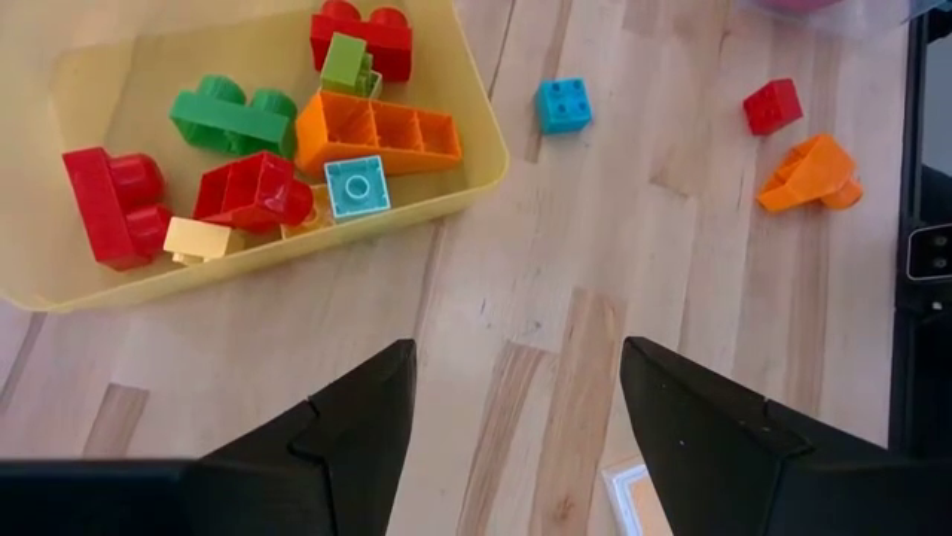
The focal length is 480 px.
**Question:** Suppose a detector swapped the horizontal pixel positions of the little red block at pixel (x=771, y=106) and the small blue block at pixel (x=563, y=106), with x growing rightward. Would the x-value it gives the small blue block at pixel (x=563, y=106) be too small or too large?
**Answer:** too large

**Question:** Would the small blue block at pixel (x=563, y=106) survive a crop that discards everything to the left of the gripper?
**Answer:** yes

